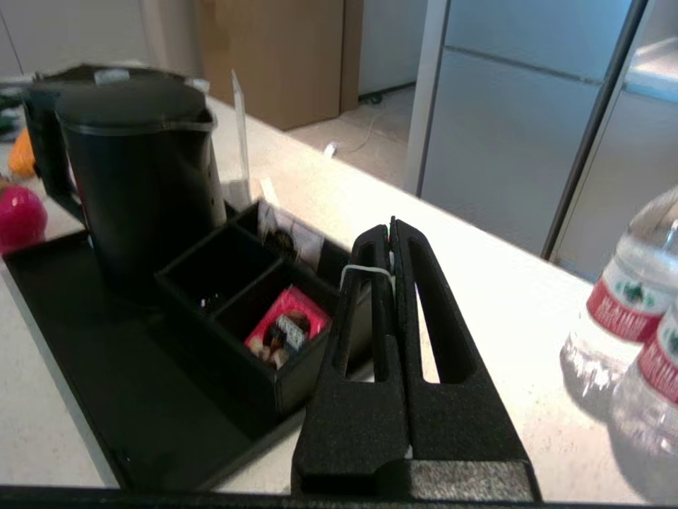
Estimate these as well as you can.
Input: I wonder if the point at (406, 237) is further away from the camera than the point at (332, 427). Answer in JSON.
Output: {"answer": true}
Input: What's the depth of the point at (329, 162) in this frame? Give it in millimeters. Answer in JSON.
Output: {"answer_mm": 726}
Input: How far into the scene is the point at (40, 408), counting from the camera? Give it in millimeters. Answer in JSON.
Output: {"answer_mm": 366}
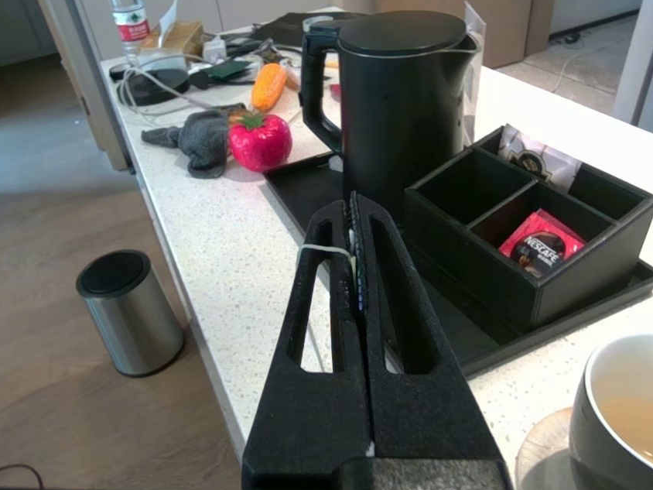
Input: I wonder if the point at (415, 420) is further away from the camera than the point at (626, 454). Answer in JSON.
Output: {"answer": false}
Input: What's the depth of the point at (603, 223) in this frame? Give it in millimeters. Answer in JSON.
Output: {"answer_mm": 387}
Input: How far into the scene is the point at (416, 414), counting from the camera? Give it in millimeters. Answer in JSON.
Output: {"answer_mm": 74}
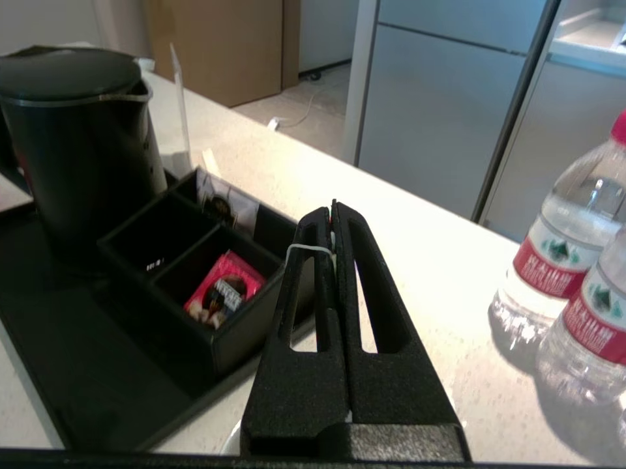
Input: I wonder if the point at (150, 139) is further away from the camera than the point at (585, 99). Answer in JSON.
Output: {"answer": false}
Input: What's the depth of the point at (614, 88) in this frame? Give it in millimeters. Answer in JSON.
Output: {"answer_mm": 1202}
Input: How far into the scene is the point at (191, 432), counting from the camera? Give it in millimeters. Answer in JSON.
Output: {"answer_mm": 306}
